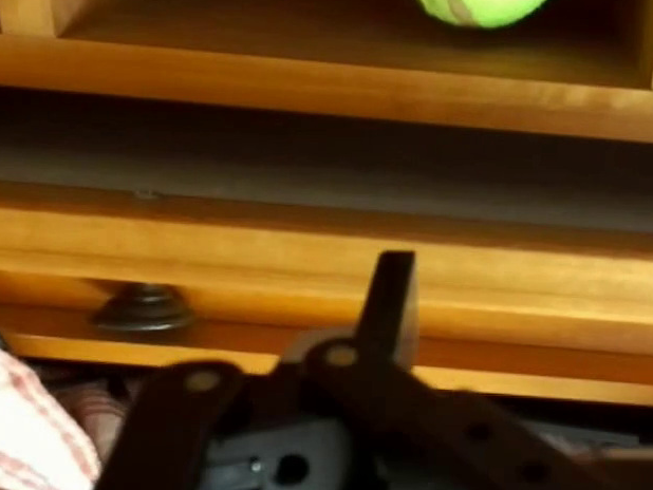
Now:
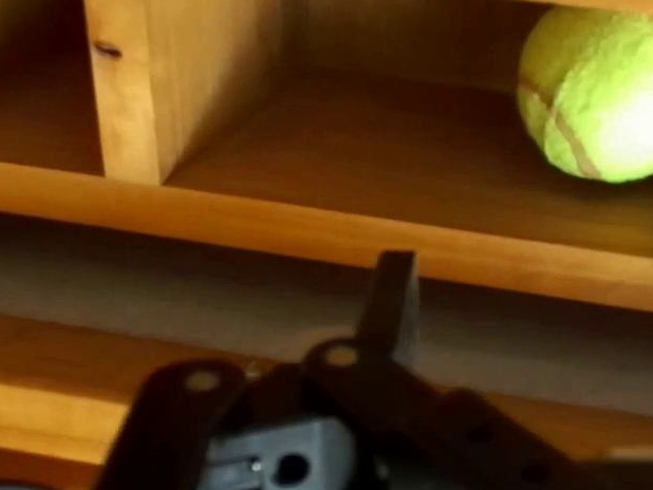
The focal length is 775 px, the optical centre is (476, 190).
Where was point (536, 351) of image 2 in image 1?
[423, 184]
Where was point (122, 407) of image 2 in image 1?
[24, 213]
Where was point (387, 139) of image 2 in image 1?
[280, 16]
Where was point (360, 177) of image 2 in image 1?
[252, 37]
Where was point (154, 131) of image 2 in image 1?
out of view
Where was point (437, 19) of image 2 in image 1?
out of view
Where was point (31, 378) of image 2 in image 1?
out of view
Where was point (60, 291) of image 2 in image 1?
out of view
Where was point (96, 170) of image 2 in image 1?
out of view
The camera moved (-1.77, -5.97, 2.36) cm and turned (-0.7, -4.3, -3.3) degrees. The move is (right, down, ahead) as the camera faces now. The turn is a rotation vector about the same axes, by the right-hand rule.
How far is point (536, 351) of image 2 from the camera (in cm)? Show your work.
In image 1: (423, 184)
Lens distortion: small
Without the rotation = (423, 184) rotated by (0.7, 4.3, 3.3) degrees = (482, 173)
Disparity in y = 173 - 351 = -178 px
Pixels from centre = 173 - 190 = -17 px
Depth = (focal length * move down - pixels from centre * move ahead) / disparity = (775 * (-5.97) - (-17) * 2.36) / (-178) = (-4626.75 - (-40.12)) / (-178) = -4586.63 / (-178) = 25.8 cm
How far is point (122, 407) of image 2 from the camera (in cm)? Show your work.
In image 1: (24, 213)
Lens distortion: small
Without the rotation = (24, 213) rotated by (0.7, 4.3, 3.3) degrees = (99, 179)
Disparity in y = 179 - 407 = -228 px
Pixels from centre = 179 - 190 = -11 px
Depth = (focal length * move down - pixels from centre * move ahead) / disparity = (775 * (-5.97) - (-11) * 2.36) / (-228) = (-4626.75 - (-25.96)) / (-228) = -4600.79 / (-228) = 20.2 cm
